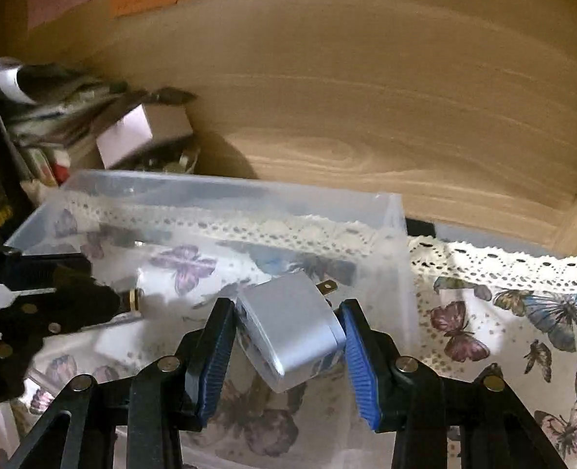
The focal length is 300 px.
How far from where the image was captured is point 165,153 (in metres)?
0.27

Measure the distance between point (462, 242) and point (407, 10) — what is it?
0.20 metres

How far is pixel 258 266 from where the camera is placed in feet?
0.76

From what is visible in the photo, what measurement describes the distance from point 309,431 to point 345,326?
8.3cm

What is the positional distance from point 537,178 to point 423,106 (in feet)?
0.49

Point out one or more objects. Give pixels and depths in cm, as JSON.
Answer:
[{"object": "white plug adapter", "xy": [288, 331], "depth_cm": 9.7}, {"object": "small white carton", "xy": [142, 132], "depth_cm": 22.9}]

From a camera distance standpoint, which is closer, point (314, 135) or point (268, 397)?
point (268, 397)

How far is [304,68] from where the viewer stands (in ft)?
0.77

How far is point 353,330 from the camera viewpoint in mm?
97

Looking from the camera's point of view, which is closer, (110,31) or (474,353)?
(474,353)

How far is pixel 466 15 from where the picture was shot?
0.529ft

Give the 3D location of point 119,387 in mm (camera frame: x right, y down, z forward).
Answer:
(-49, 45, 69)

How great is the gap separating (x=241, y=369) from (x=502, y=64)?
0.31 m

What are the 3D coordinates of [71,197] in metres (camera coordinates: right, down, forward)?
(-0.182, -0.031, 0.204)

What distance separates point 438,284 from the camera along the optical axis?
215mm

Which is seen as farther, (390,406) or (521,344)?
(521,344)

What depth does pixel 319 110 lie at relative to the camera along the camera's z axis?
0.26 meters

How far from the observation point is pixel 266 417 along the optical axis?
0.15 meters
